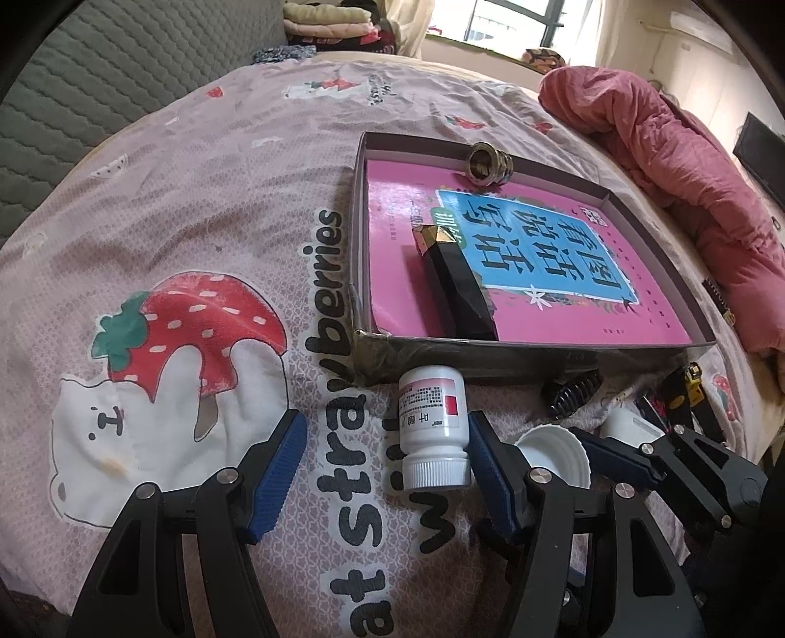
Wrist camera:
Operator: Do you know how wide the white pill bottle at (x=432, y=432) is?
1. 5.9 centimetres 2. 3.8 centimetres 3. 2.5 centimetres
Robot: 3
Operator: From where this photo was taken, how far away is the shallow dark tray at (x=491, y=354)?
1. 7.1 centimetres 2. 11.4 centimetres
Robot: 2
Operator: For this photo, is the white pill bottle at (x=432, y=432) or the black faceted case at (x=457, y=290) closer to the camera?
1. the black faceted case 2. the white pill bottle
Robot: 2
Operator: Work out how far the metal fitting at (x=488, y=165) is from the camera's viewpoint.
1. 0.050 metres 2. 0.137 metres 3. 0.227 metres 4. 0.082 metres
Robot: 3
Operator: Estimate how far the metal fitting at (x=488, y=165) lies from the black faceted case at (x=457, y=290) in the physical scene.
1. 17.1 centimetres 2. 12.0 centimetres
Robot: 1
